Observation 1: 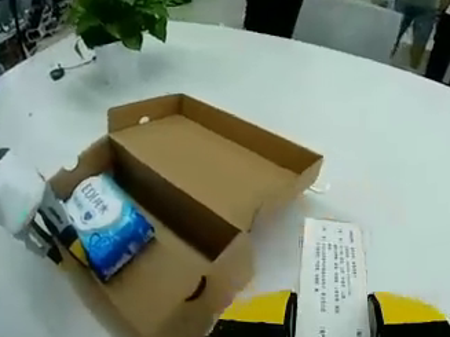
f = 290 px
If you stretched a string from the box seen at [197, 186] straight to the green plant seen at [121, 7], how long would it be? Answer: approximately 607 millimeters
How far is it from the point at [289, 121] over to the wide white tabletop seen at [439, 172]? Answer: approximately 314 millimeters
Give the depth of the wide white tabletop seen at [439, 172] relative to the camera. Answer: approximately 416 millimeters
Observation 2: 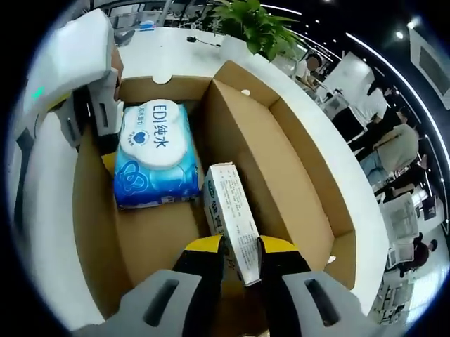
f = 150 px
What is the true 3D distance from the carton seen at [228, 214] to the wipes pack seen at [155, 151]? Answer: approximately 93 millimeters
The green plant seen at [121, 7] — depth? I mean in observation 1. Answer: approximately 664 millimeters
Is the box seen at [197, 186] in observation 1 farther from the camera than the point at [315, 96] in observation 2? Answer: no
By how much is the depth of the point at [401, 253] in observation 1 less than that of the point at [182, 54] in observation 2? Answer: 111 millimeters
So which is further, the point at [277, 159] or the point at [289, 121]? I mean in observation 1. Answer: the point at [289, 121]
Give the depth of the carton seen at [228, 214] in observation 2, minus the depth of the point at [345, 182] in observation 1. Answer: -315 millimeters
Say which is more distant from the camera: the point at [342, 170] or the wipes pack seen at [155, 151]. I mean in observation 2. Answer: the point at [342, 170]
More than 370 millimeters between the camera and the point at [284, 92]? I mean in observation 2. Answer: yes
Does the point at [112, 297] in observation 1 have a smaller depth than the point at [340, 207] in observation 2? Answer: no
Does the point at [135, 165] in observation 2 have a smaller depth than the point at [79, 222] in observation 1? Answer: yes
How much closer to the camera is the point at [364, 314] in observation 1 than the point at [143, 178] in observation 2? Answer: 37 millimeters
